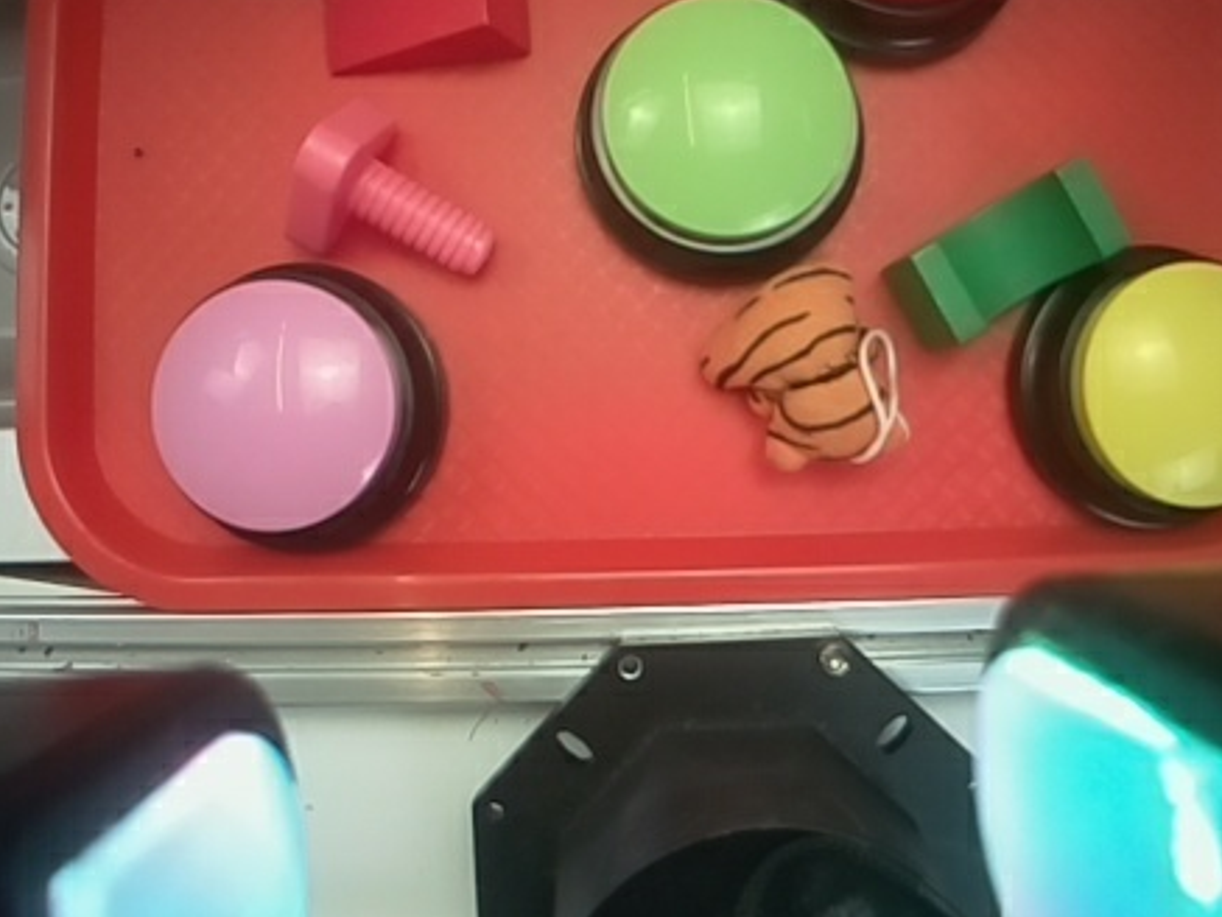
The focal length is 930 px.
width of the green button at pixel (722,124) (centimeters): 7.7
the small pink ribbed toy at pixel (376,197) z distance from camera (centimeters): 26.2
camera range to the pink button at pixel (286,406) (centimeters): 25.2
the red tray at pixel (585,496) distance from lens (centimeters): 28.3
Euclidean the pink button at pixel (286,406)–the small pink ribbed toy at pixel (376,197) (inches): 2.5
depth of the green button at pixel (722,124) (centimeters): 25.3
